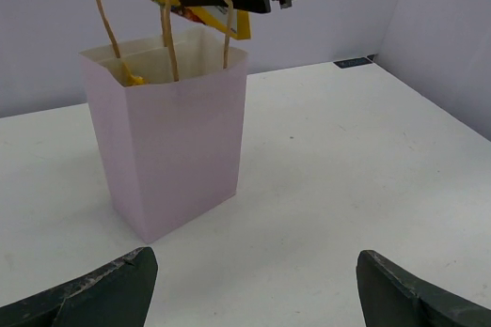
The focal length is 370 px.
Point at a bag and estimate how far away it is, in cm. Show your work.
Location: (168, 130)
Edges: (92, 118), (241, 131)
Span in pixels = sqrt((241 - 92)**2 + (131 - 118)**2) = 150 px
Physical span ~ 15.9 cm
Depth = focal length * physical span / span in pixels = 370 * 15.9 / 150 = 39.2 cm
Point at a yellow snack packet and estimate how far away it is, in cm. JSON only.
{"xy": [211, 15], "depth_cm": 32.3}
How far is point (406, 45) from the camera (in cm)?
88.8
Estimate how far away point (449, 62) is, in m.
0.81
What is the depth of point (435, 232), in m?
0.55
